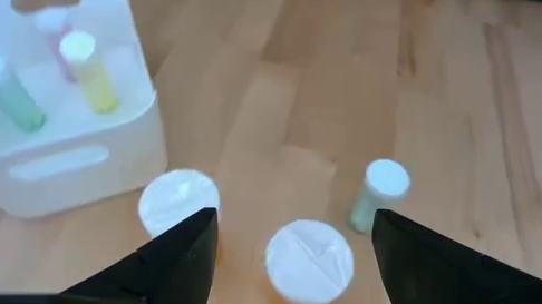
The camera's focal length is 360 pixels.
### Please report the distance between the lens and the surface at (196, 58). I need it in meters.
It's 0.377 meters away.

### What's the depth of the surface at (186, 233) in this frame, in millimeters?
It's about 87 millimeters away.

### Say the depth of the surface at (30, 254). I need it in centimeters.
Roughly 24.4 centimeters from the viewpoint.

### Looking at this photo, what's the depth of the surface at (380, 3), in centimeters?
Looks like 45.2 centimeters.

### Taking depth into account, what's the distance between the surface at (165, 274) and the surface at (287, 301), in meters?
The distance is about 0.129 meters.

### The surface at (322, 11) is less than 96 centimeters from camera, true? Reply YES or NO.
YES

